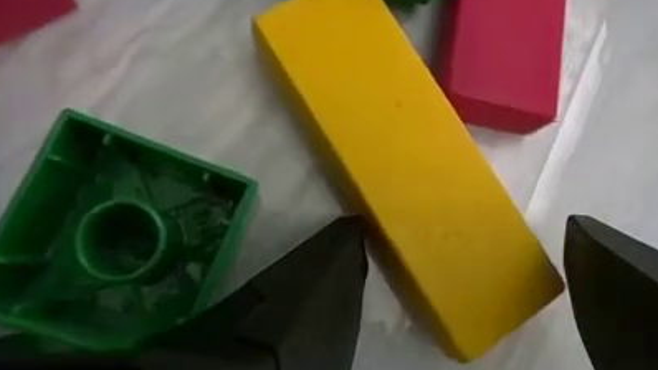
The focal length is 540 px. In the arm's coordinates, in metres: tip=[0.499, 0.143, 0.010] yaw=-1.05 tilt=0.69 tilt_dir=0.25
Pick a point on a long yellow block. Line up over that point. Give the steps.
Long yellow block: pixel (397, 162)
Where the gripper would land: (455, 246)
Offset right in the image ≈ -0.014 m
Offset up in the image ≈ 0.014 m
Image right, in the arm's axes = (cos(yaw), sin(yaw)) = (cos(-1.05), sin(-1.05)) = (0.498, -0.867)
Image up, in the arm's axes = (-sin(yaw), cos(yaw)) = (0.867, 0.498)
Move = offset right × image right + offset up × image up = -0.014 × (0.498, -0.867) + 0.014 × (0.867, 0.498) = (0.005, 0.019) m
Target = tip + move = (0.499, 0.143) + (0.005, 0.019) = (0.504, 0.162) m
Length of the move = √(0.005² + 0.019²) = 0.01965 m
Lined up already (within 0.02 m)? 0.01965 < 0.02, so yes
